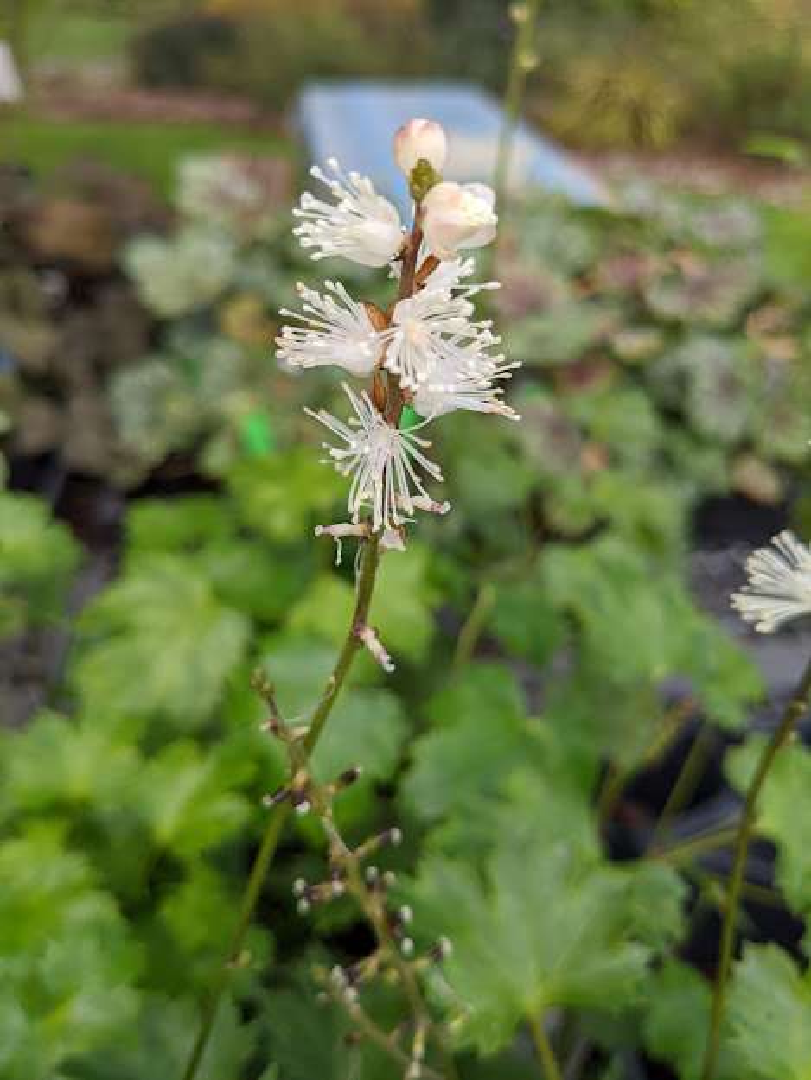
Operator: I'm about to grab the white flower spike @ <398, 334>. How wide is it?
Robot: 1.1 in
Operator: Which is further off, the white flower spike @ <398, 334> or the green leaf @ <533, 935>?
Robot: The green leaf
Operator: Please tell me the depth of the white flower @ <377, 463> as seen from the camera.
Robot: 7.9 in
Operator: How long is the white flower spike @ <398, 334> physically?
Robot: 2.2 in
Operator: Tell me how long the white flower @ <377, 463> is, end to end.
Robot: 0.8 in
